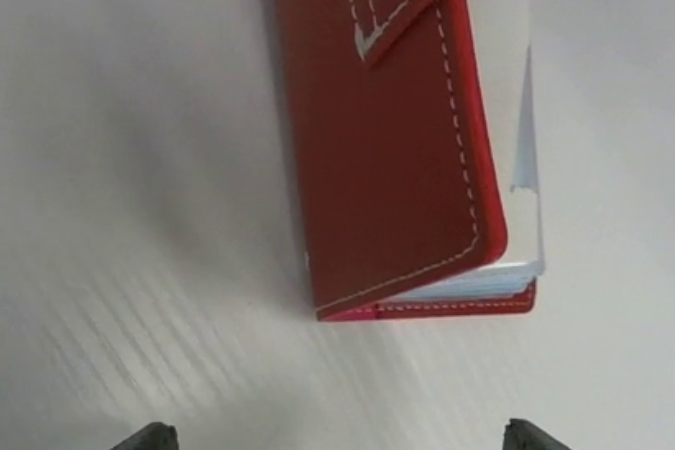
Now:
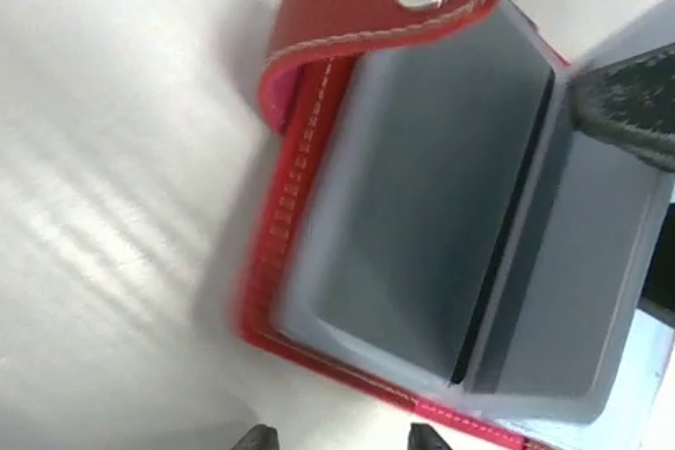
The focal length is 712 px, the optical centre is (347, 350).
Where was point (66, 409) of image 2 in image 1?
[74, 33]
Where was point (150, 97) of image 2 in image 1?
out of view
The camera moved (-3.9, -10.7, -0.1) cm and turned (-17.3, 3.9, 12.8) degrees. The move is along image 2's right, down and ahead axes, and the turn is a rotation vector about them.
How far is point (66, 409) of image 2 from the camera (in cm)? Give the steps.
Same point in image 1: (74, 33)
Lens distortion: small
Corrected for the turn = (74, 33) rotated by (17.3, -3.9, -12.8) degrees = (-153, -193)
Disparity in y = -193 − 409 = -602 px
Pixels from centre = -193 − 350 = -543 px
Depth = (focal length × move down − pixels from centre × move ahead) / disparity = (712 × (-10.7) − (-543) × (-0.1)) / (-602) = (-7618.4 − 54.3) / (-602) = -7672.7 / (-602) = 12.7 cm
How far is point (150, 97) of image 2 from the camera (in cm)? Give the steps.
Same point in image 1: out of view, so can't triangulate
Depth by eye ≈ 12.9 cm
